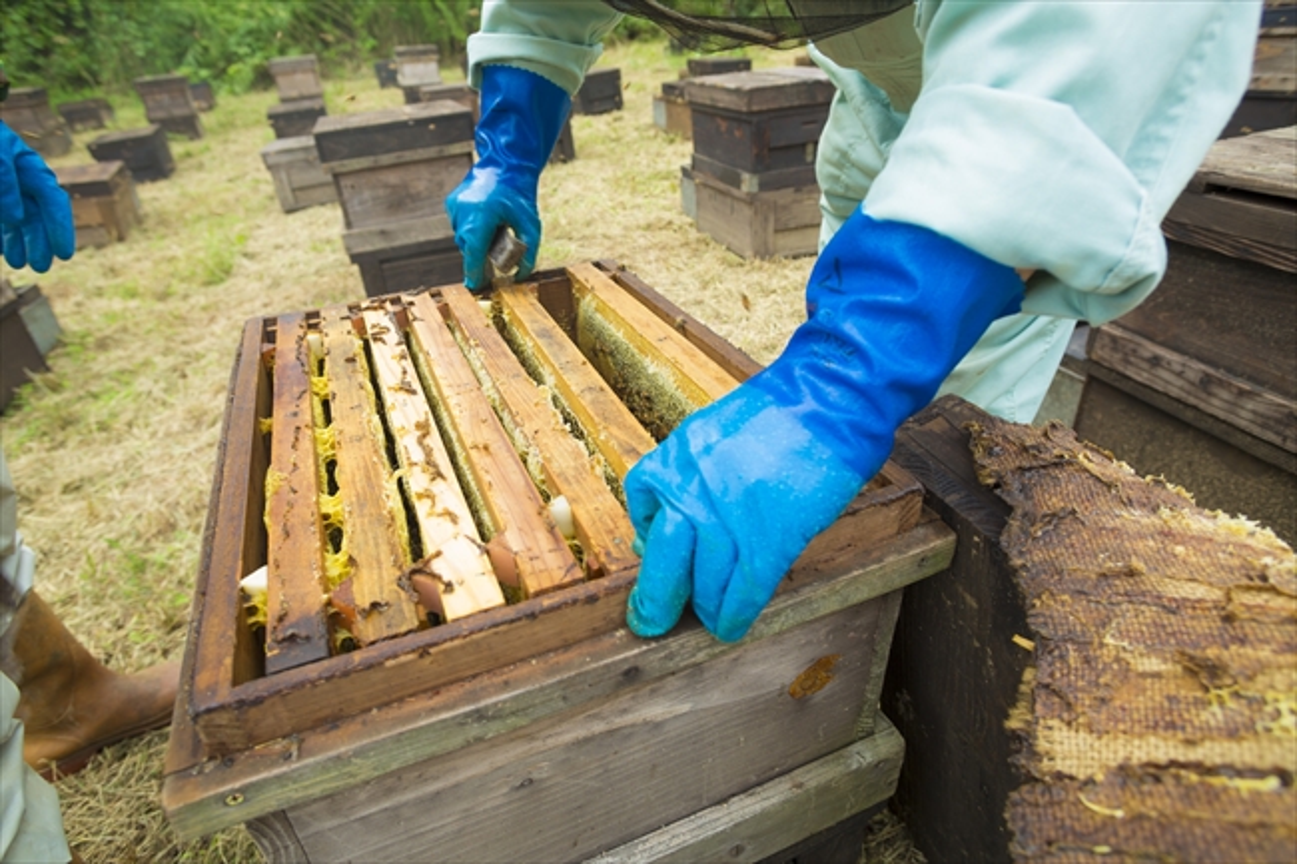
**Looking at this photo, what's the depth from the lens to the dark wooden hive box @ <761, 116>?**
About 250.3cm.

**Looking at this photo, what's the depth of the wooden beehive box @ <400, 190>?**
About 242.3cm.

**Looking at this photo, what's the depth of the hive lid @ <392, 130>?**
About 232.1cm.

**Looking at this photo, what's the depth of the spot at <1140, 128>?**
About 77.2cm.

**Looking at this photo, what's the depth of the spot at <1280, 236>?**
About 122.9cm.

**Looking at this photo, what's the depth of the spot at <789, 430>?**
About 80.0cm.

